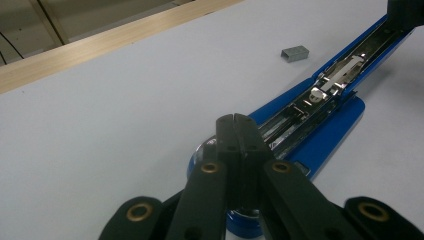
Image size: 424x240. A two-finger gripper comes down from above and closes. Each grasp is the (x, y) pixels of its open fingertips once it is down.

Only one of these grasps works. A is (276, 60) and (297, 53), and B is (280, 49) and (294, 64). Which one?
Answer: B

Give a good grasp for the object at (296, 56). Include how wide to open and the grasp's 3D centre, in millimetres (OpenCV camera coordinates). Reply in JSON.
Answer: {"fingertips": [[284, 47], [305, 64]], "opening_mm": 35, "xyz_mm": [83, -65, 218]}

